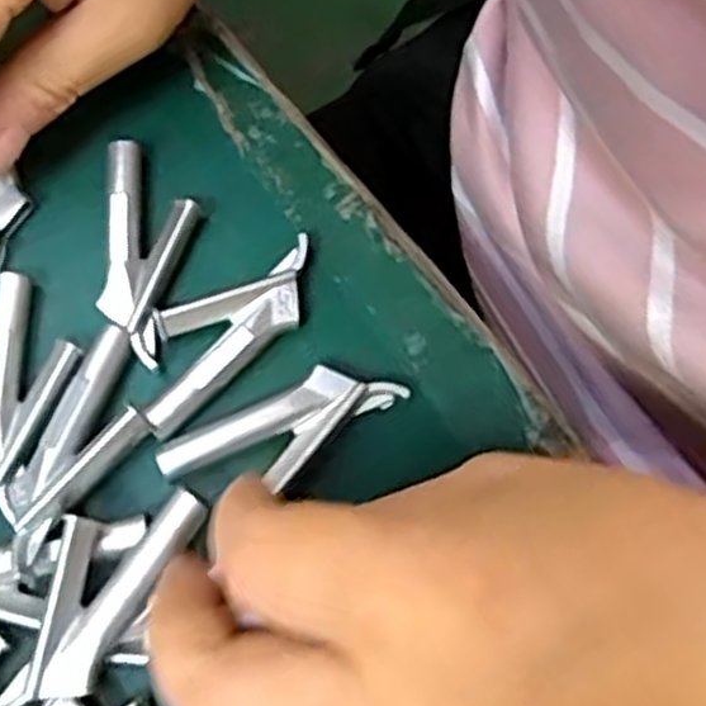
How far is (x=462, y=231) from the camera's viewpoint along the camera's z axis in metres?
0.362

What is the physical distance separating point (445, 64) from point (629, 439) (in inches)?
6.15

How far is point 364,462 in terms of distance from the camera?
10.02 inches

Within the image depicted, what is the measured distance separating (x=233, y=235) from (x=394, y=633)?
12.7 centimetres

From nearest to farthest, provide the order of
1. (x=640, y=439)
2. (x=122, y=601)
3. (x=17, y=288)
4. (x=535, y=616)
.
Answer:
1. (x=535, y=616)
2. (x=122, y=601)
3. (x=17, y=288)
4. (x=640, y=439)

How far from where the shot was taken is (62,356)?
0.247 m

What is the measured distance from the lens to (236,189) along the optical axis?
26.9 cm

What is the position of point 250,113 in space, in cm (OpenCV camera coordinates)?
(-3.1, -7.2, 27.4)

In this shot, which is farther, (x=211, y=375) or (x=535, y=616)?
(x=211, y=375)

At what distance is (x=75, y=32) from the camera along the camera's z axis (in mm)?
225

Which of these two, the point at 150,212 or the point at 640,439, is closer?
the point at 150,212

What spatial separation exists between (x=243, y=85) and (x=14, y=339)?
101 mm

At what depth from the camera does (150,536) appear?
233mm

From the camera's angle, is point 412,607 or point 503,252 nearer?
point 412,607

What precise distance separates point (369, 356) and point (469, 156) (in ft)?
0.384

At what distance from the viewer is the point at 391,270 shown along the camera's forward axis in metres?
0.267

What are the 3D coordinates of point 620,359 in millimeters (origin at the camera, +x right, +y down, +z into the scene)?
(80, 0, 298)

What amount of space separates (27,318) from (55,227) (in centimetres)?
2.9

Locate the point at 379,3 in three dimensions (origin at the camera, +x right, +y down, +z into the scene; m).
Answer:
(0.029, -0.358, 0.929)

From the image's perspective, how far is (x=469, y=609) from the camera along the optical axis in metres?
0.171

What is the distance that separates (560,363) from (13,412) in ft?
0.603

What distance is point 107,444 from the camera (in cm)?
23.4

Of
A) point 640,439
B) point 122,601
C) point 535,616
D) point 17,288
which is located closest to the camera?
point 535,616
